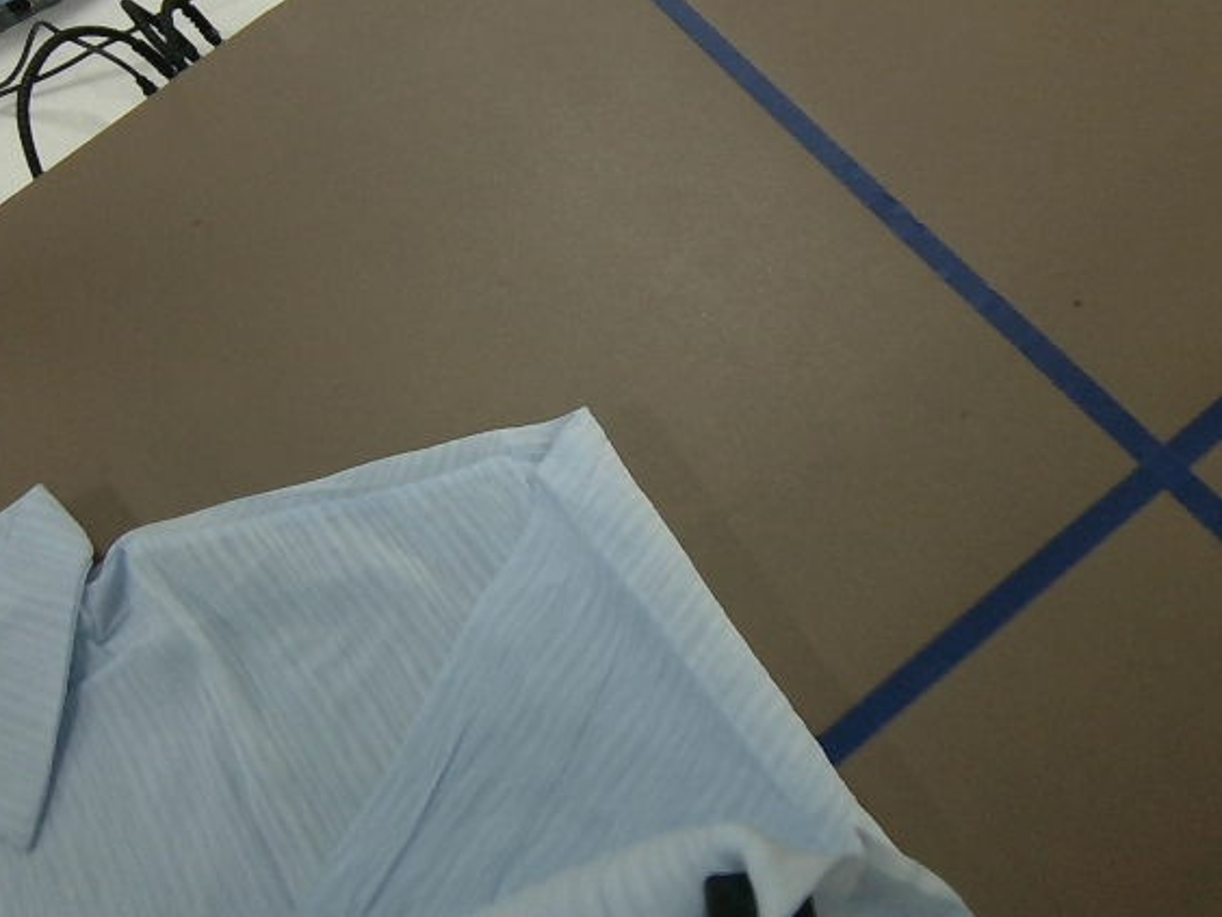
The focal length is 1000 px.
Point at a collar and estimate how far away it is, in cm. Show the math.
Pixel: (33, 549)
Opposite edges: (32, 488), (32, 844)
Span in the image = 844 − 488 = 356 px
Real span ≈ 13.0 cm
Depth = focal length × real span / span in the image = 1000 × 13.0 / 356 = 36.5 cm
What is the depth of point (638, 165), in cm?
39.4
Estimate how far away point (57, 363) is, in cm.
41.4
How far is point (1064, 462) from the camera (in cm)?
31.9
